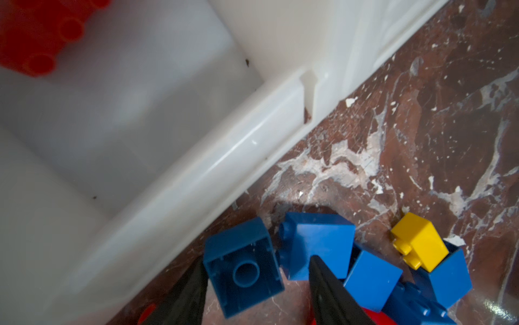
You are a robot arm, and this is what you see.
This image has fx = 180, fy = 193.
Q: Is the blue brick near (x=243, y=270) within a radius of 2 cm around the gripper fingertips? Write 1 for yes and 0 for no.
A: 1
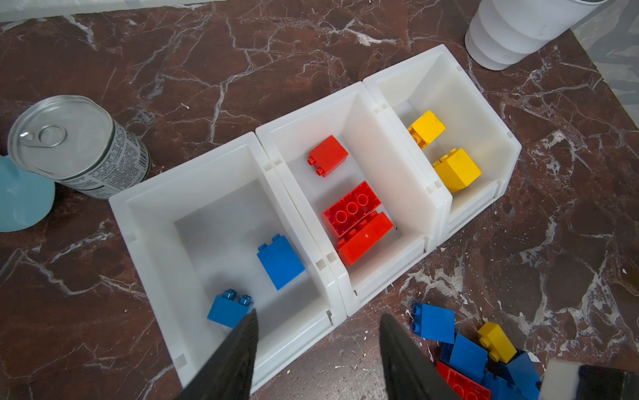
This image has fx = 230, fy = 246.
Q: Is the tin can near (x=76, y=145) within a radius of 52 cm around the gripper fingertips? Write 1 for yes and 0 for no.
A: 1
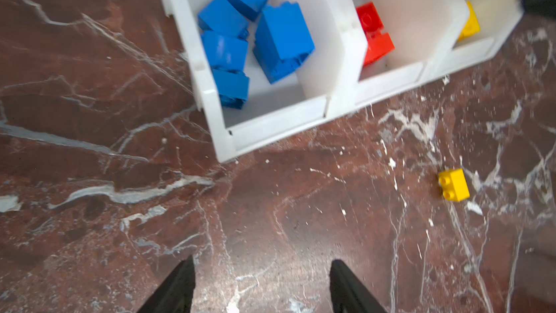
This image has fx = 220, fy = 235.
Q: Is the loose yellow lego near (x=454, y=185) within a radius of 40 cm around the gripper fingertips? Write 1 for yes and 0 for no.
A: 1
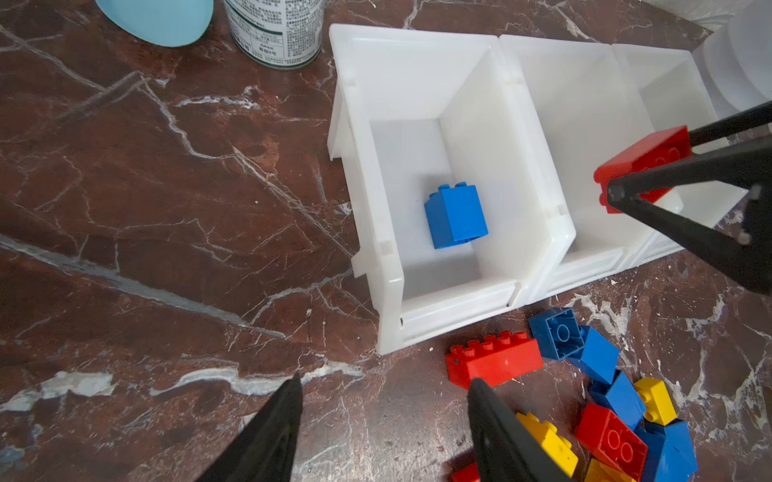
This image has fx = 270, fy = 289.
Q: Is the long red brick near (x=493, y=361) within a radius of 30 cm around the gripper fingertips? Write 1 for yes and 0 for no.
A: 1
